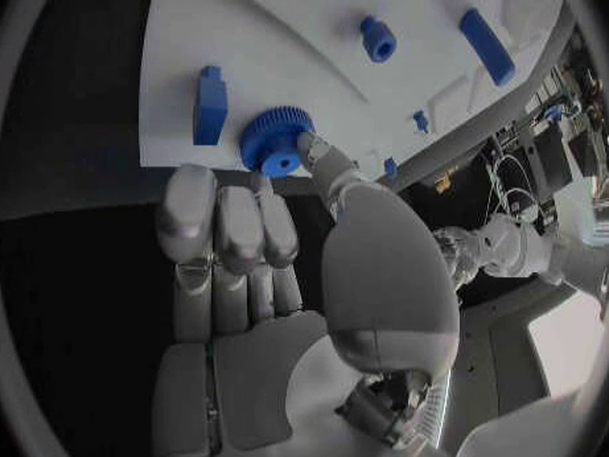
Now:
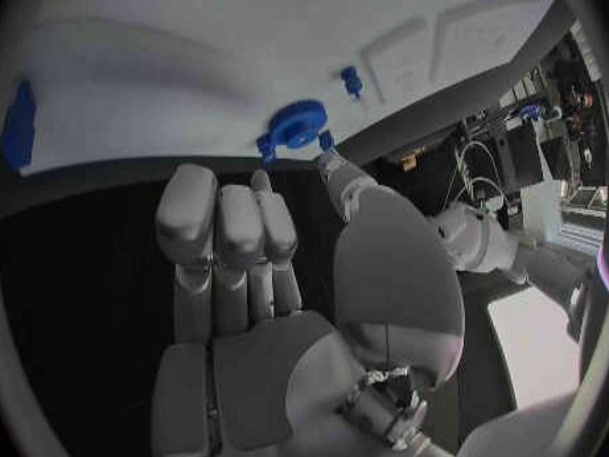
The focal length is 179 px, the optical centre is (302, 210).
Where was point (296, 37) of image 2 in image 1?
[398, 96]
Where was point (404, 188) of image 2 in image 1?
[443, 210]
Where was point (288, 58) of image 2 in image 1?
[389, 109]
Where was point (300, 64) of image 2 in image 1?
[393, 112]
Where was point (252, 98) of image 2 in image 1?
[358, 134]
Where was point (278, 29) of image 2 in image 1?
[392, 92]
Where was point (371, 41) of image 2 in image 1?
[435, 94]
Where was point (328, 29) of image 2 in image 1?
[415, 91]
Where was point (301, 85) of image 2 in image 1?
[388, 125]
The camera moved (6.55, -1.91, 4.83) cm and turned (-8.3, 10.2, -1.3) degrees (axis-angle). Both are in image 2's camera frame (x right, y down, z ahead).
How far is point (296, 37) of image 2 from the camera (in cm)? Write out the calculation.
Same point in image 1: (398, 96)
Lens distortion: too large to triangulate
Depth by eye ≈ 8.2 cm
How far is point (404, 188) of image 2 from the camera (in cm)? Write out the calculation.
Same point in image 1: (443, 210)
Lens distortion: too large to triangulate
Depth by eye ≈ 233.4 cm
